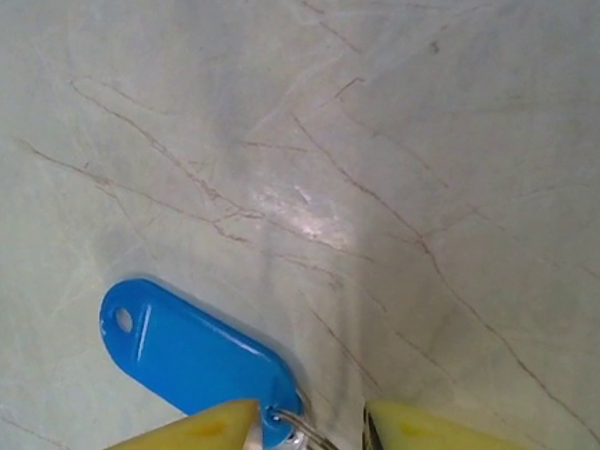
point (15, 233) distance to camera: 0.13 meters
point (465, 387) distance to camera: 0.08 meters
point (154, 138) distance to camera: 0.10 meters
